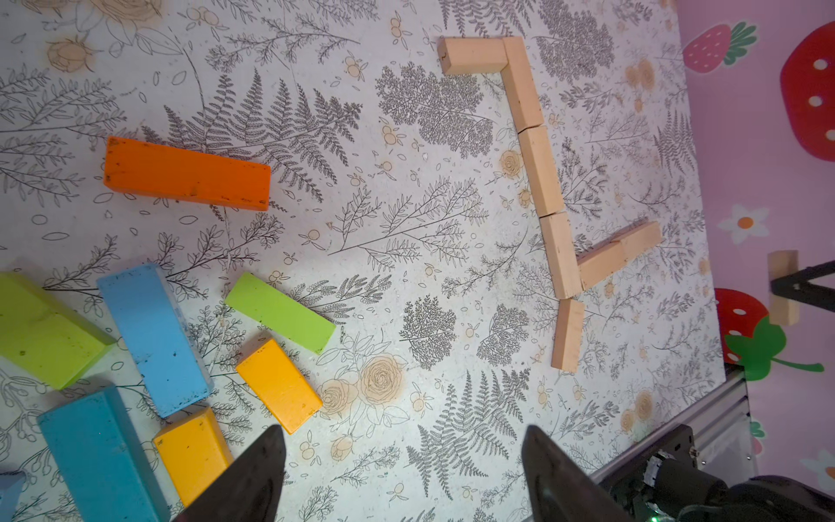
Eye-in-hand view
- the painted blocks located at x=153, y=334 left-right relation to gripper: left
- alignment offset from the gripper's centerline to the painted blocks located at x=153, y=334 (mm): left by 155; down by 25
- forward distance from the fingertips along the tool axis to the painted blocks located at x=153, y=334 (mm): 81
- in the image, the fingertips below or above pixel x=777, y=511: above
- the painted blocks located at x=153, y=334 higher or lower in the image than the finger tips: higher
